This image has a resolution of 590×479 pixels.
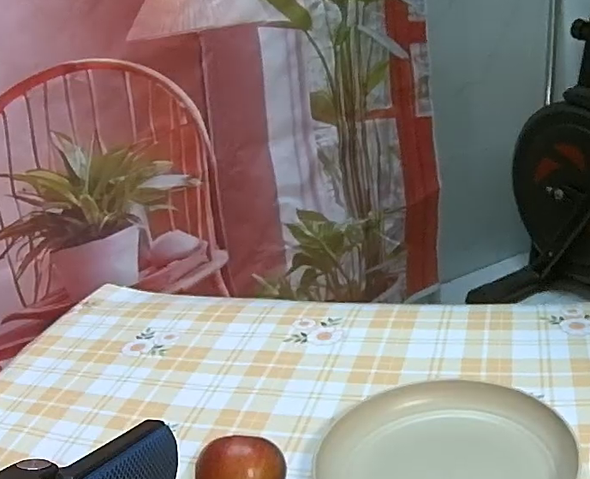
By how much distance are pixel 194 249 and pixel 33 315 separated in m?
0.275

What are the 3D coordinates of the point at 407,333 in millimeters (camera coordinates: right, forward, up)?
(116, 653, -97)

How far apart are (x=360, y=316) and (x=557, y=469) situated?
1.048 ft

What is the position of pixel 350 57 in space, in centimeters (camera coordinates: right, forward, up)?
(9.2, 109.3, 32.1)

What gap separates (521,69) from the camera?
170.3 centimetres

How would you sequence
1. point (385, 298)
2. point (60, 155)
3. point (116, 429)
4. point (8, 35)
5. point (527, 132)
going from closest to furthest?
point (116, 429) < point (8, 35) < point (60, 155) < point (385, 298) < point (527, 132)

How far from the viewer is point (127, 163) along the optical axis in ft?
2.929

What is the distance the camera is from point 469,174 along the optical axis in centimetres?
173.9

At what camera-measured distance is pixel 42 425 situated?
574 mm

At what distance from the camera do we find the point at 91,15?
31.64 inches

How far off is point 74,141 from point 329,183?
472 millimetres

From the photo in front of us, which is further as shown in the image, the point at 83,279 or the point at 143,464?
the point at 83,279

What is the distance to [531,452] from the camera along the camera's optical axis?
1.453 ft

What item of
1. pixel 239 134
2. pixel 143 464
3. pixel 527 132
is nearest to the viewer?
pixel 143 464

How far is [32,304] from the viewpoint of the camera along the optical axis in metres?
0.849

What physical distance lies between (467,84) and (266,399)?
4.361 ft

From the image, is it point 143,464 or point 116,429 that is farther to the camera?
point 116,429

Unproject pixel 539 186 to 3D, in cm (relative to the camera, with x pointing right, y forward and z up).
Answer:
(63.8, 158.9, 14.6)

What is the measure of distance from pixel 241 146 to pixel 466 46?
0.913 metres

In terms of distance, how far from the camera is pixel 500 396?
490 millimetres

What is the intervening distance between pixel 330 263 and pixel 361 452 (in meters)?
0.703

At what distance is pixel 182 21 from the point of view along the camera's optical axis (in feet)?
2.919

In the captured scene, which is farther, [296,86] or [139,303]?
[296,86]
